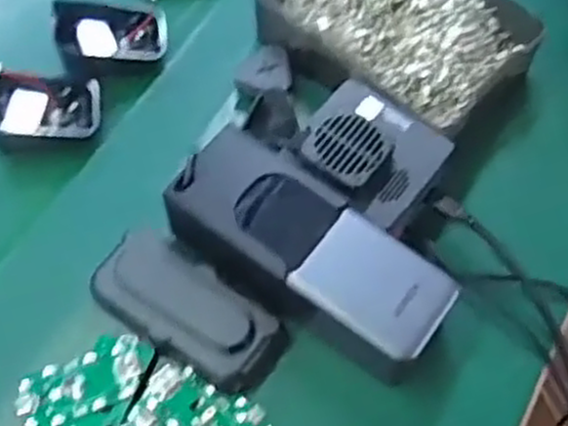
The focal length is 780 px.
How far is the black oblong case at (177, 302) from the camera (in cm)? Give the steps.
Edge pixels: (109, 255), (269, 372)
True span ≈ 10.7 cm
Span in the image = √((269 - 109)² + (372 - 255)²) = 198 px
Distance from the camera = focal length · true span / span in the image = 780 · 10.7 / 198 = 42.2 cm
